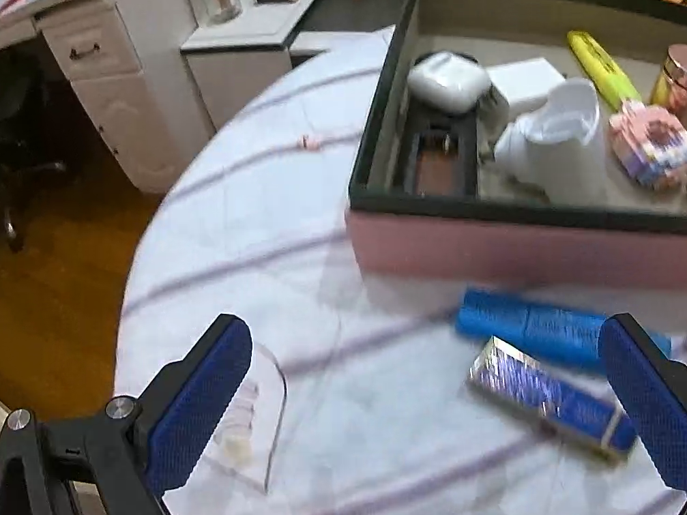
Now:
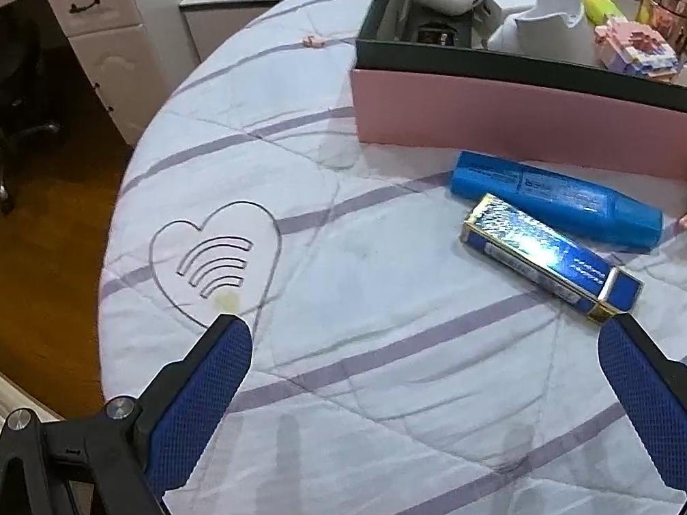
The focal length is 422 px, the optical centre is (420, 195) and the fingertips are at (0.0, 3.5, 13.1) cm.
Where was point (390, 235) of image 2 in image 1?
[394, 381]
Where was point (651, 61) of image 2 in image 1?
[668, 157]
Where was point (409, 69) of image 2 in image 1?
[408, 212]
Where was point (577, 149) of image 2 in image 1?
[587, 270]
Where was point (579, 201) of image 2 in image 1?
[585, 340]
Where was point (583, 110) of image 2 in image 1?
[593, 243]
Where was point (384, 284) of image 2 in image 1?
[389, 431]
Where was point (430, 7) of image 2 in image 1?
[432, 106]
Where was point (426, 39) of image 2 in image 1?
[427, 146]
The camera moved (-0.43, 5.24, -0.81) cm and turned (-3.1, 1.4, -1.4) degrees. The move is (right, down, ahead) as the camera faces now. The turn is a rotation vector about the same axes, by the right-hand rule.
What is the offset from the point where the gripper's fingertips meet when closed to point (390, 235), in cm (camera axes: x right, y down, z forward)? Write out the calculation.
Same point in image 1: (394, 381)
Lens distortion: too large to triangulate
Depth by eye ≈ 17.7 cm
Right of the camera = (x − centre x) × depth ÷ focal length = (390 − 420) × 17.7 ÷ 422 = -1.3 cm
Down from the camera = (y − centre y) × depth ÷ focal length = (235 − 195) × 17.7 ÷ 422 = 1.7 cm
From the fingertips = (right, down, depth) − fingertips = (-1.3, 1.7, 17.7) − (0.0, 3.5, 13.1) = (-1.3, -1.8, 4.6) cm
Between the fingers? no
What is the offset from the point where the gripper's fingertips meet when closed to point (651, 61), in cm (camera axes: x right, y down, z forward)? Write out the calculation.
Same point in image 1: (668, 157)
Lens distortion: too large to triangulate
Depth by eye ≈ 22.2 cm
Right of the camera ≈ 14.2 cm
Down from the camera ≈ -8.2 cm
From the fingertips = (right, down, depth) − fingertips = (14.2, -8.2, 22.2) − (0.0, 3.5, 13.1) = (14.2, -11.7, 9.1) cm
Between the fingers? no
